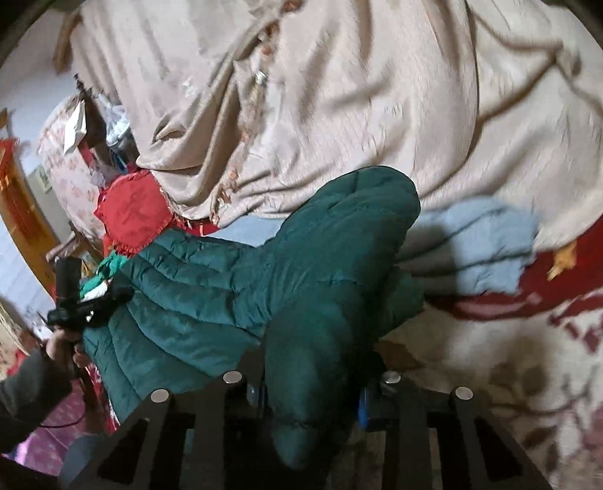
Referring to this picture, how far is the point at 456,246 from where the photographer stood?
22.7cm

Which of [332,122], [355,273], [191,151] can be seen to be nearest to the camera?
[355,273]

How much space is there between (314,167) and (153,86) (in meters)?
0.894

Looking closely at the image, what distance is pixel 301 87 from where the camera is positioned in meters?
0.383

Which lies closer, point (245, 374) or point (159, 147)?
point (245, 374)

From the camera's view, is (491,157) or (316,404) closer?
(316,404)

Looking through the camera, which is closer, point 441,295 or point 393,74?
point 441,295

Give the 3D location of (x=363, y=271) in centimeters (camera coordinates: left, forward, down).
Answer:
(-2.5, 9.5, 1.0)

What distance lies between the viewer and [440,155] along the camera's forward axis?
0.265m

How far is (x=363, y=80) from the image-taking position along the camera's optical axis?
12.61 inches

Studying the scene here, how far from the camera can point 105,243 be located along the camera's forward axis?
2.425 feet

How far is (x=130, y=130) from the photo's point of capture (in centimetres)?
94.2

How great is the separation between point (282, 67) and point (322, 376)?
51.8 centimetres

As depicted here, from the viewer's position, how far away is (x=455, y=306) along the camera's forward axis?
20.2 centimetres

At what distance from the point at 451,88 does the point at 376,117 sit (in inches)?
5.52

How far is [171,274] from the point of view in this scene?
307 mm

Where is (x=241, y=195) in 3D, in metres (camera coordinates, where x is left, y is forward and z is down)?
(0.126, 0.506, -0.106)

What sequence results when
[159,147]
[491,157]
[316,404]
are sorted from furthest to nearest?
[159,147]
[491,157]
[316,404]

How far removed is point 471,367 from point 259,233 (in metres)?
0.406

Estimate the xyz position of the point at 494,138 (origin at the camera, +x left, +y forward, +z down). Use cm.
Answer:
(-24.0, 21.7, -14.3)

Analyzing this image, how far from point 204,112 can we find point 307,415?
1.959 feet

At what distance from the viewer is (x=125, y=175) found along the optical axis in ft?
2.382

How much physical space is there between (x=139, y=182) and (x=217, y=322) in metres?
0.740
